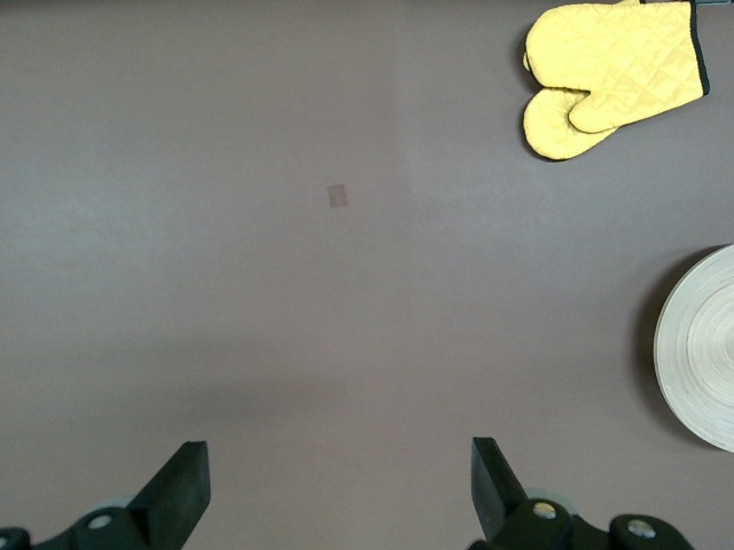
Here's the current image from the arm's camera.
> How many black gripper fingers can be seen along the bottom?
Two gripper fingers
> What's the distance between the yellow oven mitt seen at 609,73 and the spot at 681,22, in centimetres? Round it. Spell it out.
eleven centimetres
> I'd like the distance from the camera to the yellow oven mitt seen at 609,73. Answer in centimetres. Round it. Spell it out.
fifty-eight centimetres
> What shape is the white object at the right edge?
It looks round, like a disc, though the photo's edge cuts part of it off.
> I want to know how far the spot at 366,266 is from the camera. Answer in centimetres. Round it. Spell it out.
sixty-two centimetres
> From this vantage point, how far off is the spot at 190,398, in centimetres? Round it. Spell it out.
sixty-two centimetres
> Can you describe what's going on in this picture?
The camera looks at a plain grey surface that is mostly empty. Two yellow quilted oven mitts with dark trim overlap in the upper right, and a round white ridged object sits partly out of view on the right. Two dark gripper fingers reach in from the bottom edge.
